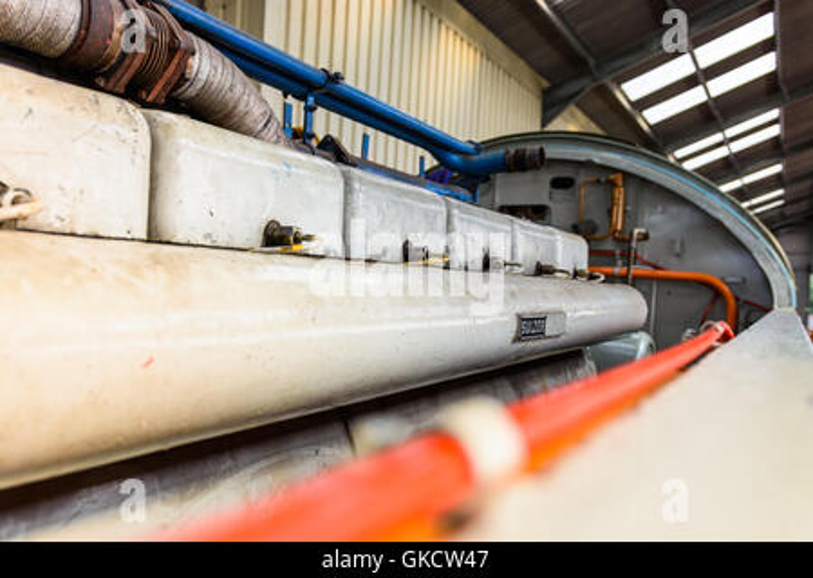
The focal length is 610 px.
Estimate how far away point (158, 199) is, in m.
0.769
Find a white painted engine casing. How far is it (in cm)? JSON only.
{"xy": [237, 188], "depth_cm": 84.4}
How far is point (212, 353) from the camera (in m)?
0.658
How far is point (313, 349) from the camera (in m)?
0.763
